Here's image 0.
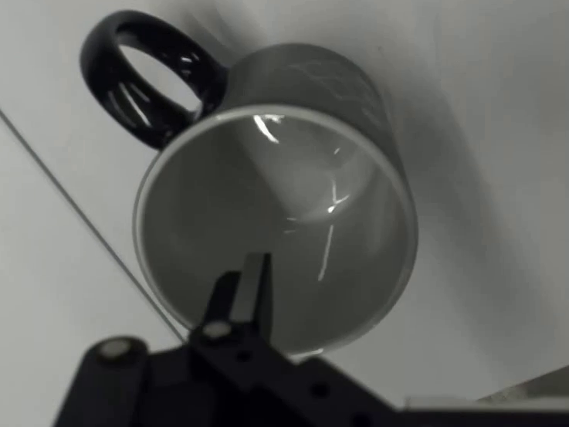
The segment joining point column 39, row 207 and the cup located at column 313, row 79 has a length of 17.0 cm.
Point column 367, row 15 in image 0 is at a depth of 23.2 cm.
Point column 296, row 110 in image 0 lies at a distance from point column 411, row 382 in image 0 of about 21.2 cm.
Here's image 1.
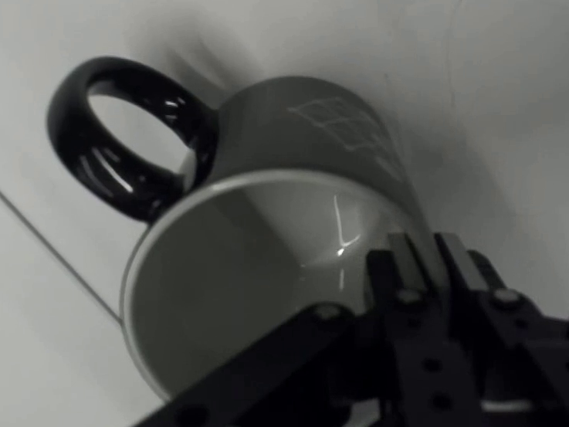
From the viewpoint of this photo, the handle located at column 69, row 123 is 15.3 cm away.
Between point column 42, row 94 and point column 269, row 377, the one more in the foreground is point column 269, row 377.
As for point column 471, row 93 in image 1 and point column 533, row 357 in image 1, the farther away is point column 471, row 93 in image 1.
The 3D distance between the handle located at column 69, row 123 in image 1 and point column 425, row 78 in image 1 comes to 13.0 cm.
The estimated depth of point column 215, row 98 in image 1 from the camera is 22.6 cm.
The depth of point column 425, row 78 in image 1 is 21.5 cm.
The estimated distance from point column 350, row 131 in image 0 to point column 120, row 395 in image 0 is 8.8 cm.
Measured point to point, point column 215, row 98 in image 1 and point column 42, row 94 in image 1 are 6.8 cm apart.
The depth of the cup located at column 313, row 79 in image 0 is 18.1 cm.
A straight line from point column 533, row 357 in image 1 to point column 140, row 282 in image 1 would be 10.1 cm long.
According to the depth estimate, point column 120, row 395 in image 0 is 9.8 cm from the camera.
